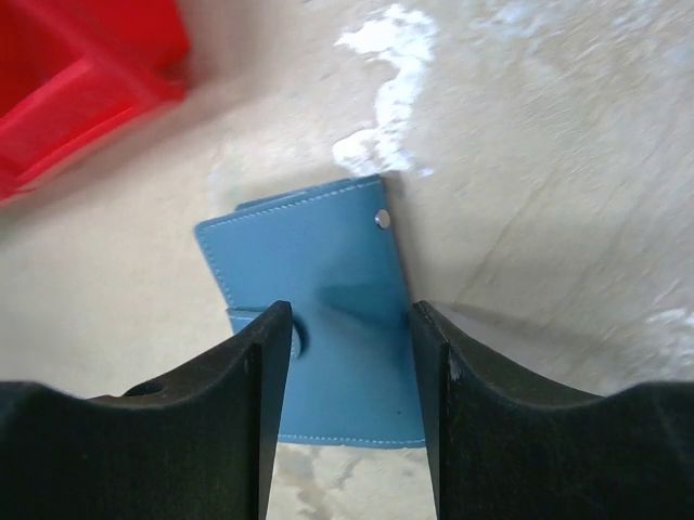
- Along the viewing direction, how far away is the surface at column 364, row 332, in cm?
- 16.1 centimeters.
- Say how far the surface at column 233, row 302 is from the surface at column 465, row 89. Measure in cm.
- 12.1 centimeters.
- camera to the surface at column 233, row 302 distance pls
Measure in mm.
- 181 millimeters.
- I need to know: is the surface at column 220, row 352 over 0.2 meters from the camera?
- Nope.
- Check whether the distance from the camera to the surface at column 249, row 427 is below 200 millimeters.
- Yep.
